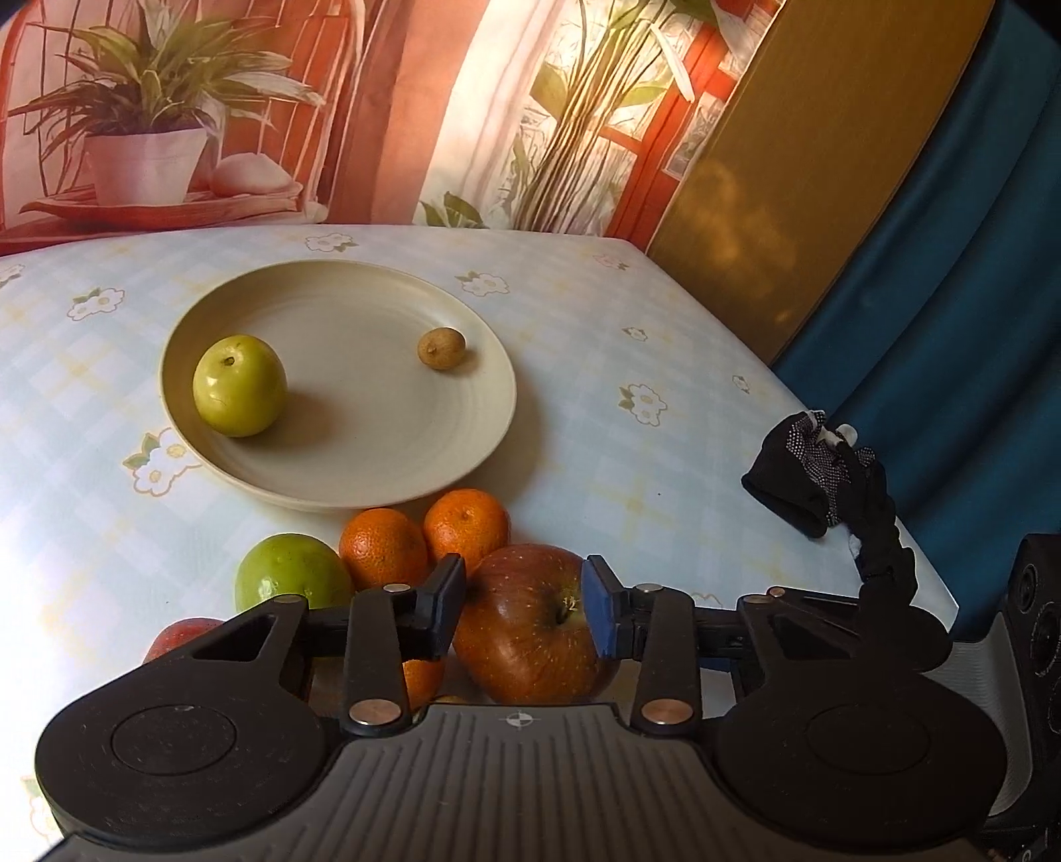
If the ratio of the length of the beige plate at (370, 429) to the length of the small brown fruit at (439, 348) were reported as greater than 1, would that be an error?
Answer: no
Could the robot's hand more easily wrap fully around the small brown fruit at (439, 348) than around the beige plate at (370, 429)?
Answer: yes
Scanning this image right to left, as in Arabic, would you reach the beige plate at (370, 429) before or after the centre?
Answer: after
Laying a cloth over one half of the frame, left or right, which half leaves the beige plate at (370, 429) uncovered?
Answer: right
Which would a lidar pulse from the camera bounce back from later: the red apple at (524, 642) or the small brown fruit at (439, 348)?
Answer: the small brown fruit
